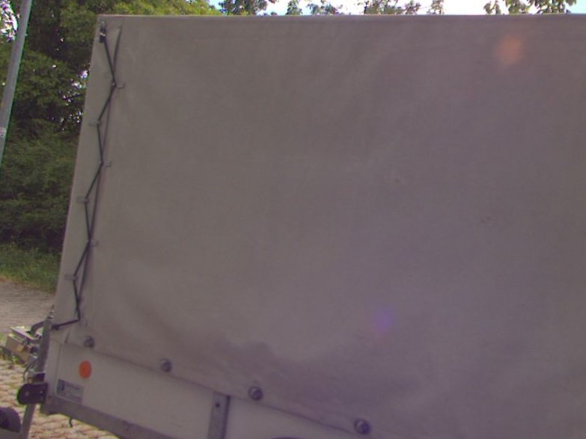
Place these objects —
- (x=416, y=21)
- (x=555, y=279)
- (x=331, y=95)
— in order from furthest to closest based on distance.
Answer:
(x=331, y=95), (x=416, y=21), (x=555, y=279)

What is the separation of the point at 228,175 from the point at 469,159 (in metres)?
0.93

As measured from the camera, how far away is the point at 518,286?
1.97 metres

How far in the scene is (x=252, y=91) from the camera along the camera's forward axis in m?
2.64

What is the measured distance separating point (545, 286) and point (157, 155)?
62.1 inches

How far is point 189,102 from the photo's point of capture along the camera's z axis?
2.82m

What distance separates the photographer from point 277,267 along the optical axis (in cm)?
250

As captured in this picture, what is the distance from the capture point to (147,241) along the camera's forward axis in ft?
9.33

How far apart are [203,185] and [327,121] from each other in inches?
22.1

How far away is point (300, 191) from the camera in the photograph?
8.14ft

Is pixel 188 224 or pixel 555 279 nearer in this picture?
pixel 555 279

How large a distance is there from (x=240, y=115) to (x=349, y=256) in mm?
678

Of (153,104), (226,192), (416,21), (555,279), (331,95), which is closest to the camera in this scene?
(555,279)

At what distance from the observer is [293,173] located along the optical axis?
2.51 m

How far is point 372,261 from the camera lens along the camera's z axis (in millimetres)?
2276

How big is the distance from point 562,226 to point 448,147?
42cm

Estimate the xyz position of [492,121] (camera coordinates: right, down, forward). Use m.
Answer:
(0.57, -0.27, 2.06)

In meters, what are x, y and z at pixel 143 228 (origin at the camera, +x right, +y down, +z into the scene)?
(-0.54, 0.03, 2.87)

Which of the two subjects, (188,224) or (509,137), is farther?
(188,224)

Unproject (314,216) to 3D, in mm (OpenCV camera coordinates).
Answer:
(75, -10, 2426)

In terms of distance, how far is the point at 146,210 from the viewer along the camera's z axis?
2.88 m

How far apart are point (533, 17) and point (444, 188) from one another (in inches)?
21.0

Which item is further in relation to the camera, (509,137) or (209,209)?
(209,209)
